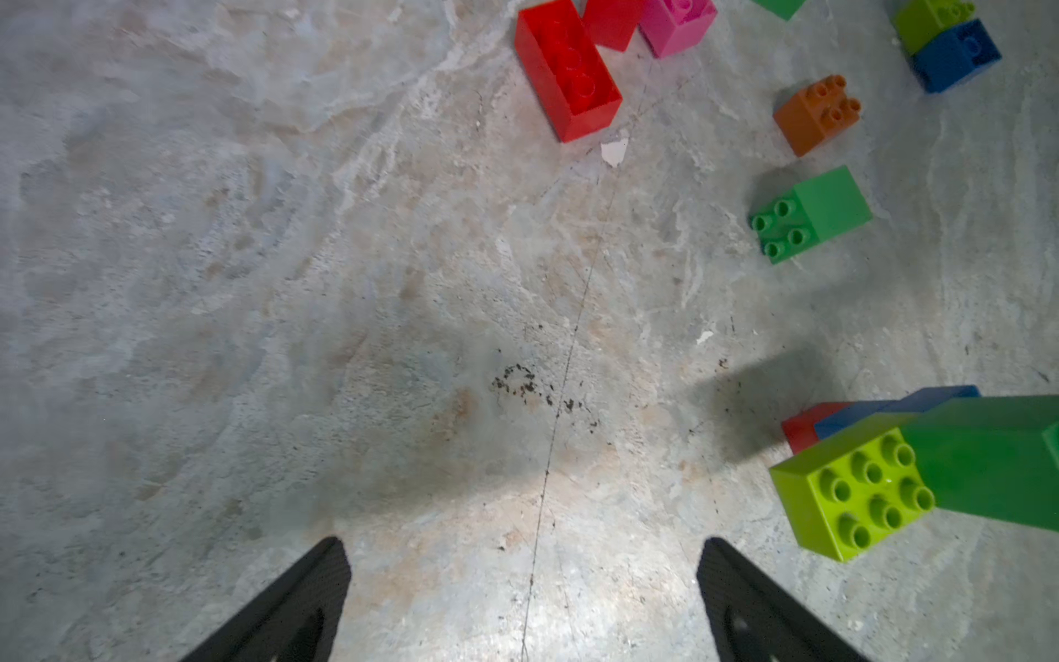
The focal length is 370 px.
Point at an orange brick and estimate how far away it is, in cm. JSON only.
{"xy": [817, 113], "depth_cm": 23.1}
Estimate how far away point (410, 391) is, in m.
0.176
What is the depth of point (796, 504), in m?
0.148
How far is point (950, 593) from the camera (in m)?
0.203
